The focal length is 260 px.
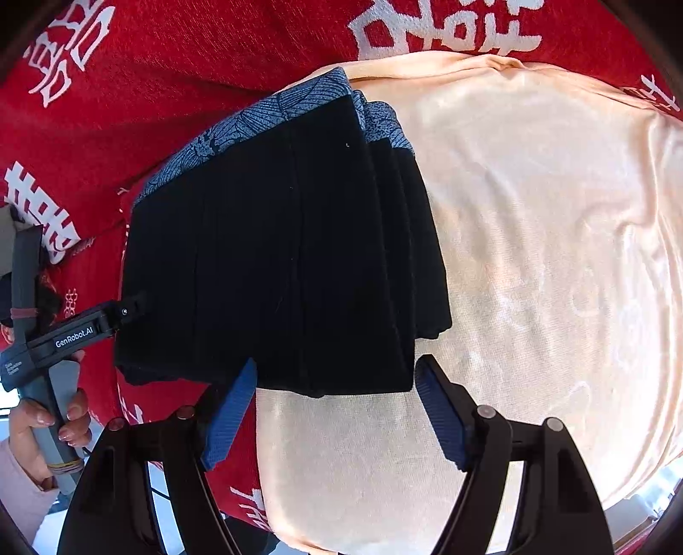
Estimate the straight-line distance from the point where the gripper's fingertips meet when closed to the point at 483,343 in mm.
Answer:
89

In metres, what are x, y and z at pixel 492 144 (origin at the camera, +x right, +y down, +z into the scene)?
(0.121, -0.115, 0.156)

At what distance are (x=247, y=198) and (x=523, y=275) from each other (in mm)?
179

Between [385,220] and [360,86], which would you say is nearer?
[385,220]

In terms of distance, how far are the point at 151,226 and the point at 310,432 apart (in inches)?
8.46

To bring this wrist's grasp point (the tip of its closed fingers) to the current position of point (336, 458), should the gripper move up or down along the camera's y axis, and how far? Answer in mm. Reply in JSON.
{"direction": "down", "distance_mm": 86}

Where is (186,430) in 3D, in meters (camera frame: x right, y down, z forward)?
(-0.045, 0.042, 0.061)

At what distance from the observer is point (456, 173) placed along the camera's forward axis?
16.4cm

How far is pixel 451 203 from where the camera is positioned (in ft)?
0.533

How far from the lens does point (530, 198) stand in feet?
0.470

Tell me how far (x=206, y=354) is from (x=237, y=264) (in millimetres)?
57

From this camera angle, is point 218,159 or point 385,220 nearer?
point 385,220

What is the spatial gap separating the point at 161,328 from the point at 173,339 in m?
0.019

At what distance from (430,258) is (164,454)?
139 millimetres

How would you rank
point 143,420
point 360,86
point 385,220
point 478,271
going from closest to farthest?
point 385,220 → point 478,271 → point 360,86 → point 143,420

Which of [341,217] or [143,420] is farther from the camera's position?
[143,420]

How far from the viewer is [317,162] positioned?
128mm

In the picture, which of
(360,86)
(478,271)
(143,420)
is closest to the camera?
(478,271)

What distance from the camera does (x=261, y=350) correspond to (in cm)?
12.6

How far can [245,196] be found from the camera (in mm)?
144

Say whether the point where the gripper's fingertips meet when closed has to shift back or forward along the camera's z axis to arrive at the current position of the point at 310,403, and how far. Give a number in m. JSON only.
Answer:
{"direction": "forward", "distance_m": 0.048}

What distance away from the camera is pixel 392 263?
0.116m

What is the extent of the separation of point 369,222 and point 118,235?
53.8 cm

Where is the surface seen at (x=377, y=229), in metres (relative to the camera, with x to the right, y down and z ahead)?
(0.018, -0.027, 0.115)

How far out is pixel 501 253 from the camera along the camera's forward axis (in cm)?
14.5

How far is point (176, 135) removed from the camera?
0.240 meters

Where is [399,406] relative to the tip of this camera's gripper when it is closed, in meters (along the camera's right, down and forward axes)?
(0.039, 0.039, 0.027)
